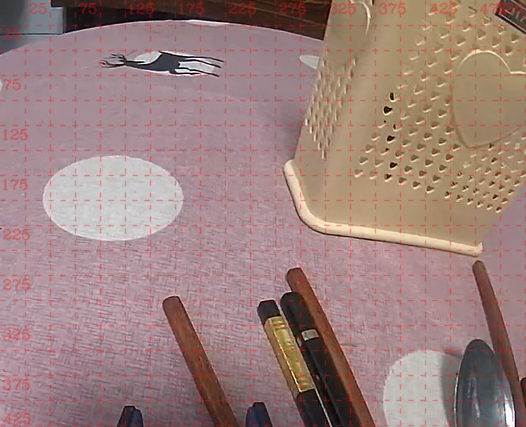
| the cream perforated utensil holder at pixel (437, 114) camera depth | 17.0 cm |
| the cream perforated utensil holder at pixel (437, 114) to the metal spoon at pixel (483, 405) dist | 12.3 cm |
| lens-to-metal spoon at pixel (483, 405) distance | 13.6 cm |
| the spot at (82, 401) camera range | 11.3 cm |
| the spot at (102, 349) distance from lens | 13.0 cm |
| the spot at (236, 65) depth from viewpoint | 37.8 cm |
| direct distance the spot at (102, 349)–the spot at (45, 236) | 6.4 cm |
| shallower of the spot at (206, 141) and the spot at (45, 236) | the spot at (45, 236) |
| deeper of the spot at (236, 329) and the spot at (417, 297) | the spot at (417, 297) |
